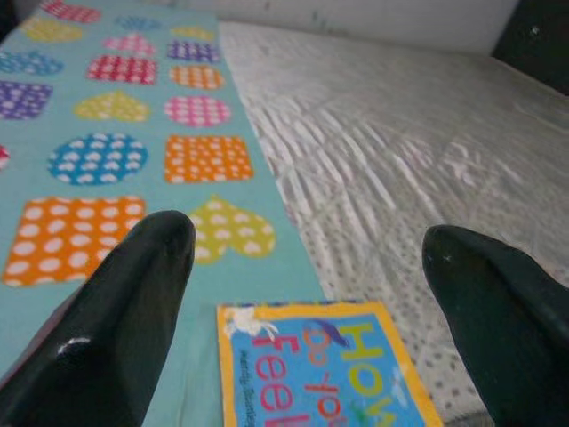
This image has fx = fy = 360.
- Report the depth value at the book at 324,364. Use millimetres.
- It's 329 mm away.
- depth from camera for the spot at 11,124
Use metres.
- Around 0.548 m.
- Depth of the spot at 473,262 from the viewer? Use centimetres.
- Close to 7.8 cm.
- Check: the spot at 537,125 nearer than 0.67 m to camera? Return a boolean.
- False
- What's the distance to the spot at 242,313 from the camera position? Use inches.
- About 13.8 in from the camera.
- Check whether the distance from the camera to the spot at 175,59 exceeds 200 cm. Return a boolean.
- False
